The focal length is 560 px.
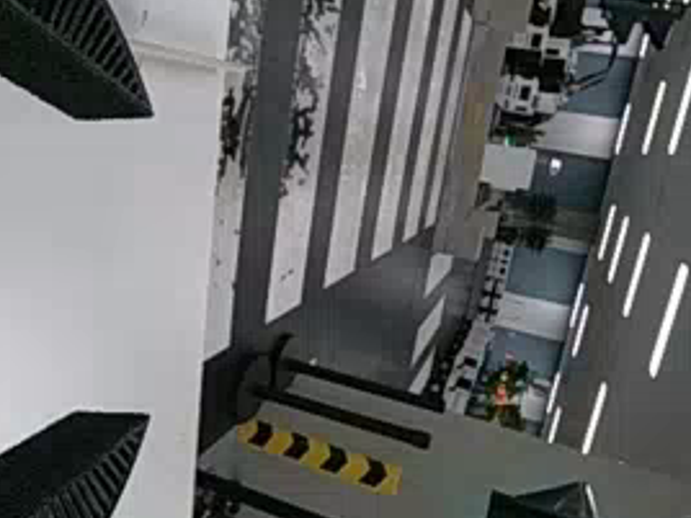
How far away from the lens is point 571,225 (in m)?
14.145

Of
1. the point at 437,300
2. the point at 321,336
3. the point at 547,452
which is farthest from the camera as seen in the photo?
the point at 437,300

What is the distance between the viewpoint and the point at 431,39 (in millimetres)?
4482

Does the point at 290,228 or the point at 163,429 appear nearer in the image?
the point at 163,429

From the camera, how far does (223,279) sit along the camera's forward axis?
224.5cm

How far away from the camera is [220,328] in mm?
2303

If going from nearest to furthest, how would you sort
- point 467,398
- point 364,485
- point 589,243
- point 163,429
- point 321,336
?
point 163,429, point 364,485, point 321,336, point 467,398, point 589,243

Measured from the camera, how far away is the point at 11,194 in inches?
16.32

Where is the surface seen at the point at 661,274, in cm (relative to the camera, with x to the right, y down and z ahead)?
(382.7, 19.0, 670.3)

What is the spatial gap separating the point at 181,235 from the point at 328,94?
2.330m

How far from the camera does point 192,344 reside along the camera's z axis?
68.7cm

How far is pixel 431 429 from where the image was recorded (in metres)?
2.976

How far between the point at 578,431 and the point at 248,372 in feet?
27.102

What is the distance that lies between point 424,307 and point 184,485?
6585 mm

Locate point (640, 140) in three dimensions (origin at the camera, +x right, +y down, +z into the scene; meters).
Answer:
(5.553, -2.232, 10.437)

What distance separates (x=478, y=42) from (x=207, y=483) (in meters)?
5.796

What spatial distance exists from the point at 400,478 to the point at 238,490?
0.994 meters

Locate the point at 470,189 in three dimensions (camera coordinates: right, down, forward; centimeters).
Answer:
(165.1, -91.7, 738.4)

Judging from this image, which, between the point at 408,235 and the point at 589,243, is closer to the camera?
the point at 408,235

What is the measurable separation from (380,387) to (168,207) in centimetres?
241.3

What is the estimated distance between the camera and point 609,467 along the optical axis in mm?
2823

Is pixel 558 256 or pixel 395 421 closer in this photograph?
pixel 395 421

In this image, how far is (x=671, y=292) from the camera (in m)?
5.994
